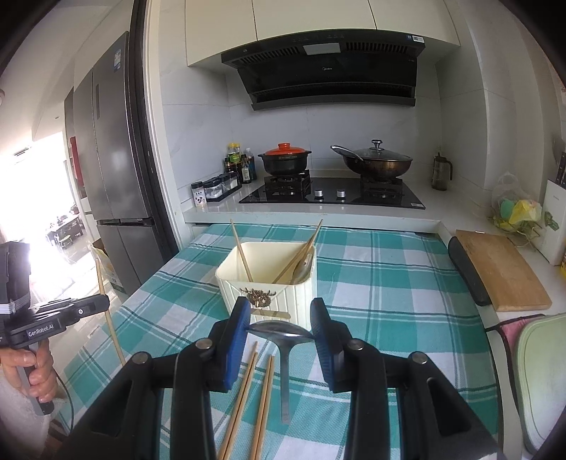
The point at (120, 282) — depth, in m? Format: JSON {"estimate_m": 1.544}
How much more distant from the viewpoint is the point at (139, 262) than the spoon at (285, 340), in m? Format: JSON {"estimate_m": 1.055}
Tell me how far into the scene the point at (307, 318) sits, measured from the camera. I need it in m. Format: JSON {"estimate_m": 0.357}
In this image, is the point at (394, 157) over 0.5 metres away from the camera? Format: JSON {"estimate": true}
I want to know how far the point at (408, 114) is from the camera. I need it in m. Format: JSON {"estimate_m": 0.868}
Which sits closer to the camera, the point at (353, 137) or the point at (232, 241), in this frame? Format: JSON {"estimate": "point at (232, 241)"}
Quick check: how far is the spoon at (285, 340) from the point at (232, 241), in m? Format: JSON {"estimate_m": 0.650}
